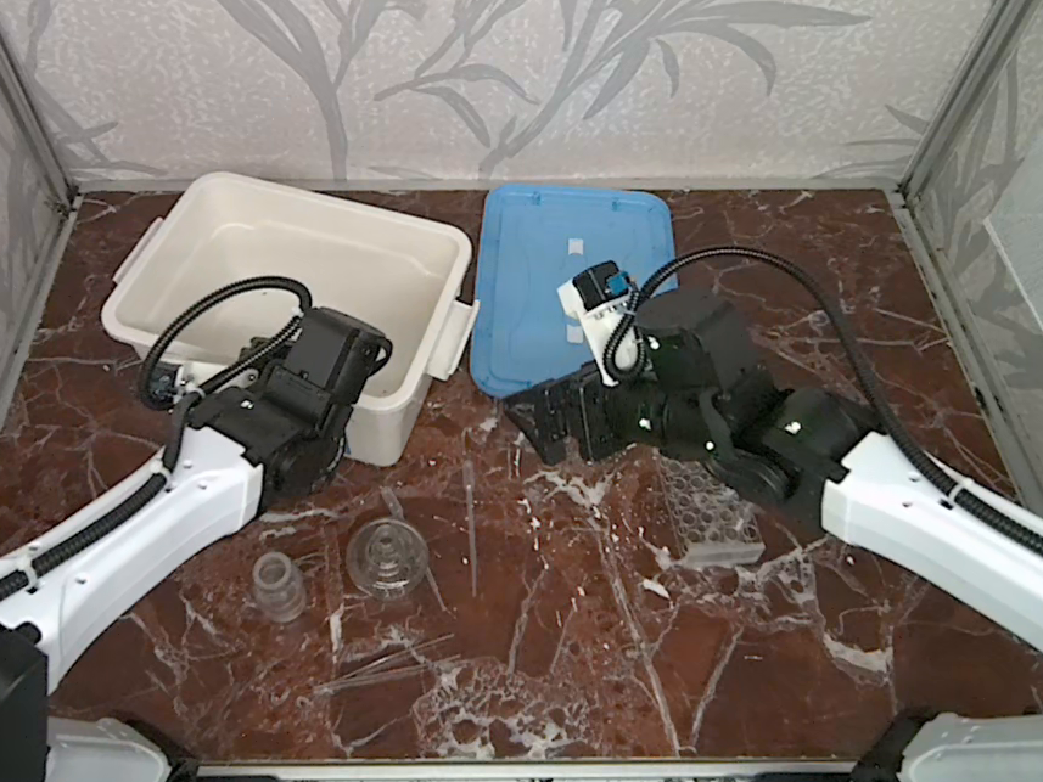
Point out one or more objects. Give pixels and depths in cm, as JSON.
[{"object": "small clear glass beaker", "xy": [278, 585], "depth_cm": 81.2}, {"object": "clear glass alcohol lamp", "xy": [387, 557], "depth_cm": 84.7}]
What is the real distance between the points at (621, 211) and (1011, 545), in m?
0.775
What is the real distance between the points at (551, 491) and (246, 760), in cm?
38.4
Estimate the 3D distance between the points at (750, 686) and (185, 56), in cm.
93.6
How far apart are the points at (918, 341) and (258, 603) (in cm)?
81.3
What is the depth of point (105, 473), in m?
0.965
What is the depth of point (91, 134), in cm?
120.7
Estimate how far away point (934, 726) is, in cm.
65.6
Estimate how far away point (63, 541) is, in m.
0.474
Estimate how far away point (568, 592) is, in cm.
88.2
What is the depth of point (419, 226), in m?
0.968
